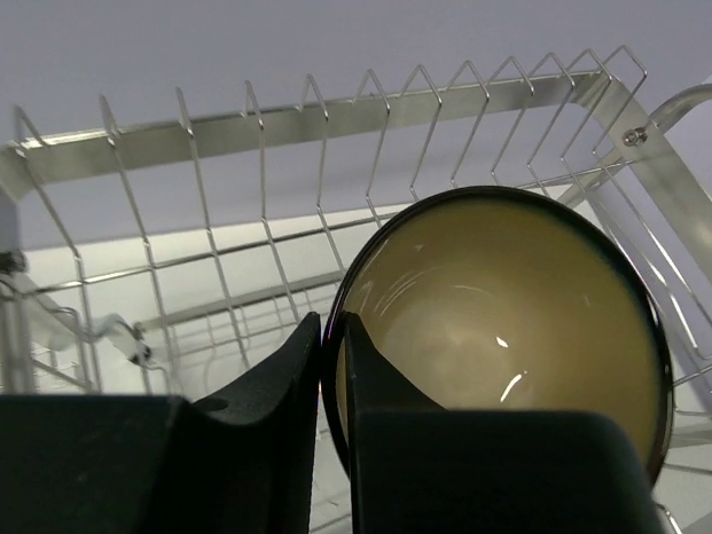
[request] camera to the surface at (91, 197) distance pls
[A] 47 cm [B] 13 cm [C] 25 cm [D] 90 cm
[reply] A
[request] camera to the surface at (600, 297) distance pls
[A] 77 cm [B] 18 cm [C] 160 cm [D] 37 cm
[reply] B
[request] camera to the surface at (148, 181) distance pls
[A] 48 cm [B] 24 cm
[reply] A
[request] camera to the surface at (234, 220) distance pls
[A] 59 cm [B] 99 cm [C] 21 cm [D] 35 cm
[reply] A
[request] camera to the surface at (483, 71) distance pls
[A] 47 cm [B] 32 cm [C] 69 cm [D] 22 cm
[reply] A
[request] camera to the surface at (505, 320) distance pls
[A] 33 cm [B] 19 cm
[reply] B
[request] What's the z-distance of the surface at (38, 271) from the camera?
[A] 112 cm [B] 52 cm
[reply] B
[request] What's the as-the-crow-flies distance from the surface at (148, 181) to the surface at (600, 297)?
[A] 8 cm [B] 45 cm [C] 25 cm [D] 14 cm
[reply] B
